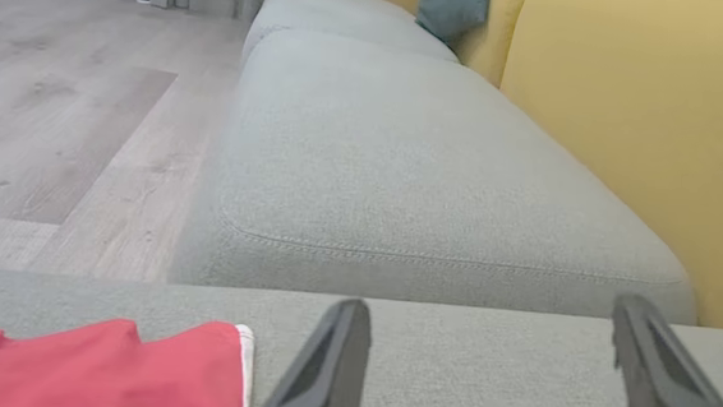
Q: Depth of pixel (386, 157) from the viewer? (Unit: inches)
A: 29.1 inches.
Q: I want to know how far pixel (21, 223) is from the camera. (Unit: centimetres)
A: 120.2 centimetres.
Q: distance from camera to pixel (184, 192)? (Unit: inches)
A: 56.4 inches.
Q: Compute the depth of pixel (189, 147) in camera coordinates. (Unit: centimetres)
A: 169.3 centimetres.
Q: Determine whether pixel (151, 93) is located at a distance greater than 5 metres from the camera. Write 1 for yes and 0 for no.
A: 0
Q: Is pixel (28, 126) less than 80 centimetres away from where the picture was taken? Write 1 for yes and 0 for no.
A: 0
